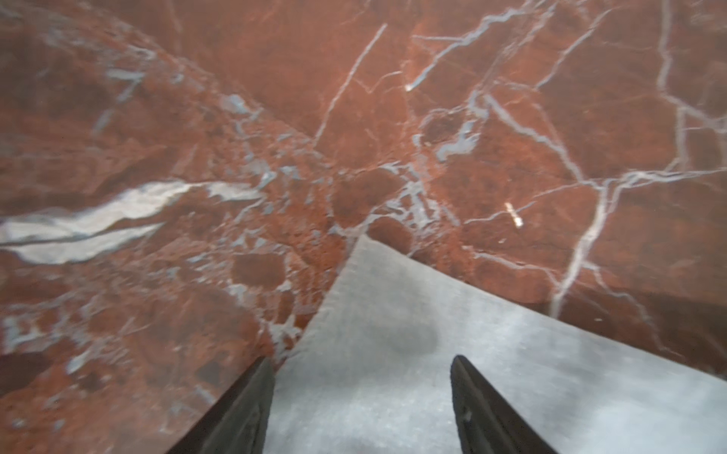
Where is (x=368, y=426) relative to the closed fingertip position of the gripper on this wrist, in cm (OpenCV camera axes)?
(0.3, 2.5, 0.9)

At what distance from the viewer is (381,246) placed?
107 millimetres

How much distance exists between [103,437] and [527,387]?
164 millimetres

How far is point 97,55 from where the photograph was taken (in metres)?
0.095

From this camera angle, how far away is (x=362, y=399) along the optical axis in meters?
0.103

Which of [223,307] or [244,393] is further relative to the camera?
[223,307]

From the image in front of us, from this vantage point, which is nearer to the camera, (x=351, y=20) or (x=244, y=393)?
(x=244, y=393)

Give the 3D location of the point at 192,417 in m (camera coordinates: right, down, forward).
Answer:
(-0.063, 0.067, 0.095)

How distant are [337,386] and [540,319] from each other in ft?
0.303

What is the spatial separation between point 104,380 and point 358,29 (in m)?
0.161

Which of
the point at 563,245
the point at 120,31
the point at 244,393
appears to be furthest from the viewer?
the point at 563,245

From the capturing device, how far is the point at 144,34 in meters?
0.098

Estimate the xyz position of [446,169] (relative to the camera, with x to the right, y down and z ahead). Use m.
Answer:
(0.038, -0.023, 0.114)

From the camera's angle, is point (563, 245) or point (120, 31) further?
point (563, 245)

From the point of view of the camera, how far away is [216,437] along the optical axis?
0.061 metres

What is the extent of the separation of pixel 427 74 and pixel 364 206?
0.063 meters

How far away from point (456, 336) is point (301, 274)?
0.070 metres

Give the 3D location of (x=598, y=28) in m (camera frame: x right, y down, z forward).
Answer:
(0.119, -0.093, 0.128)

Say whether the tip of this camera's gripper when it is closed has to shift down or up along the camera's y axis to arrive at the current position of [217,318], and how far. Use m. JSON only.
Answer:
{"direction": "up", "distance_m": 0.018}

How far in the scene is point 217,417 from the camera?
0.216 feet

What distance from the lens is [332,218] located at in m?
0.105

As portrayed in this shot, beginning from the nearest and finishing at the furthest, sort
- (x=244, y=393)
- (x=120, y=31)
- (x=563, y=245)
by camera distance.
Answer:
(x=244, y=393) → (x=120, y=31) → (x=563, y=245)

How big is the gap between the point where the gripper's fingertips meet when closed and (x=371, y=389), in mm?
16

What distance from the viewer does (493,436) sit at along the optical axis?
63mm

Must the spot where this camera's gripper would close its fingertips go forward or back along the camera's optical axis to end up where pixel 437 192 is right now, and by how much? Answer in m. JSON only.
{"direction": "forward", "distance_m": 0.018}

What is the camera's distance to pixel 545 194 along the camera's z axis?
0.394 ft

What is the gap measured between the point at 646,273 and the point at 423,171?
123mm
